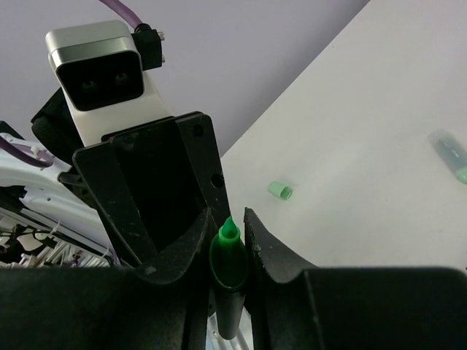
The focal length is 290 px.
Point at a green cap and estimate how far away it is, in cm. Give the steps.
Location: (279, 191)
Edges: (268, 185), (291, 195)
Apparent size = √((291 - 268)² + (195 - 185)²) = 25 px
Actual size ≈ 4.5 cm
Depth = focal length · actual size / apparent size = 290 · 4.5 / 25 = 52.2 cm
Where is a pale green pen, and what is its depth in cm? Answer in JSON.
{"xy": [446, 152], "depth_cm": 35.3}
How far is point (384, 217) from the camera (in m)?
0.36
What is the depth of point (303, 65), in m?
0.79
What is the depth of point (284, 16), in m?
0.72
